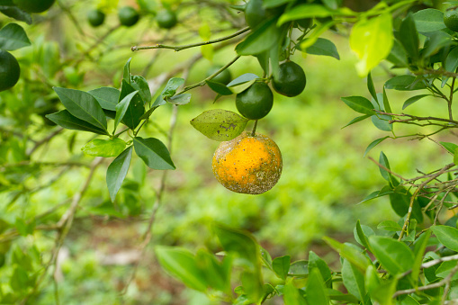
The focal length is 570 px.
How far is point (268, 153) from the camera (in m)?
0.541
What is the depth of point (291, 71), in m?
0.511
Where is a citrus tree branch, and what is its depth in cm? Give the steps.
Pixel: (193, 44)
Endpoints: (132, 50), (248, 30)
Span in the image = √((248 - 132)² + (50 - 30)²) = 118 px
True span ≈ 10.4 cm
Distance from the camera = focal length · true span / span in the image = 570 · 10.4 / 118 = 50.2 cm
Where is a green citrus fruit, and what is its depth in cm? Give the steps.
Pixel: (255, 101)
Endpoints: (240, 113), (269, 88)
Span in the image = √((269 - 240)² + (113 - 88)²) = 38 px
True span ≈ 3.3 cm
Distance from the camera = focal length · true span / span in the image = 570 · 3.3 / 38 = 49.5 cm
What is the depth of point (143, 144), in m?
0.481
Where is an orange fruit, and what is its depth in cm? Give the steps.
Pixel: (247, 164)
Endpoints: (211, 165), (282, 162)
Span in the image = √((282 - 211)² + (165 - 162)²) = 71 px
True span ≈ 6.7 cm
Distance from the camera = focal length · true span / span in the image = 570 · 6.7 / 71 = 53.8 cm
